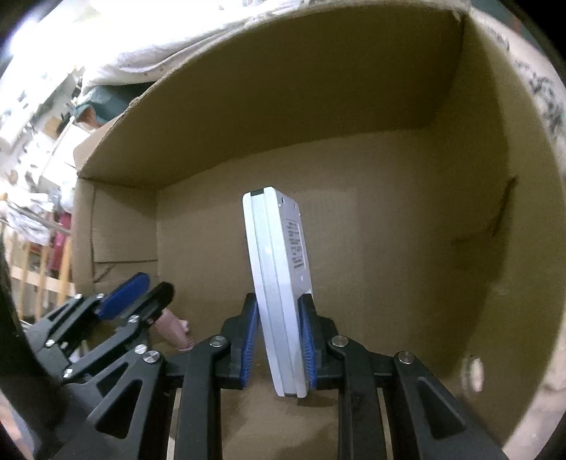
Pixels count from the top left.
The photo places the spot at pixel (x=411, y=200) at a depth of 0.12m.
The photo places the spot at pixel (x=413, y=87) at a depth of 0.08m.
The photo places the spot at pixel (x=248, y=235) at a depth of 0.12m.
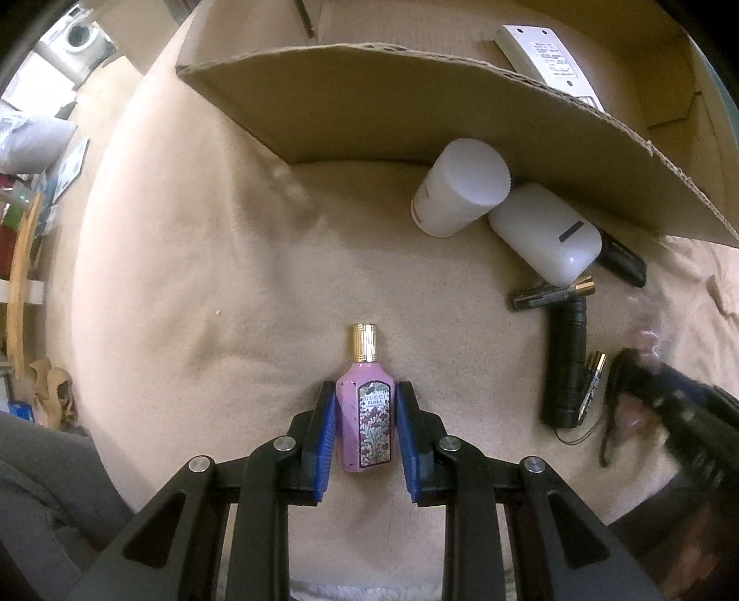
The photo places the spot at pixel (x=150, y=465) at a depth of 0.11m.
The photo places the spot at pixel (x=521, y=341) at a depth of 0.12m.
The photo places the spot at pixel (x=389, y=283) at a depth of 0.12m.
